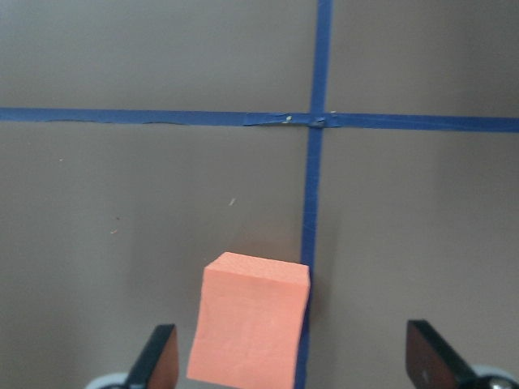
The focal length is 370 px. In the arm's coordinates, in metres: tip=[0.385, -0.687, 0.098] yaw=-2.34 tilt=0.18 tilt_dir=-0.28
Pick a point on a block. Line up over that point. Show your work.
Block: at (290, 345)
Where the gripper would land: (290, 307)
Error right in the picture ≈ 0.000 m
Error up in the picture ≈ -0.021 m
Picture right, in the arm's axes = (cos(yaw), sin(yaw)) = (cos(-2.34), sin(-2.34)) = (-0.696, -0.718)
Picture up, in the arm's axes = (-sin(yaw), cos(yaw)) = (0.718, -0.696)
Move = error right × picture right + error up × picture up = 0.000 × (-0.696, -0.718) + (-0.021) × (0.718, -0.696) = (-0.015, 0.015) m
Goal = tip + move = (0.385, -0.687) + (-0.015, 0.015) = (0.370, -0.672) m
Distance to move = √((-0.015)² + 0.015²) = 0.021 m
Already lined up (within 0.02 m)? 0.021 ≥ 0.02, so no
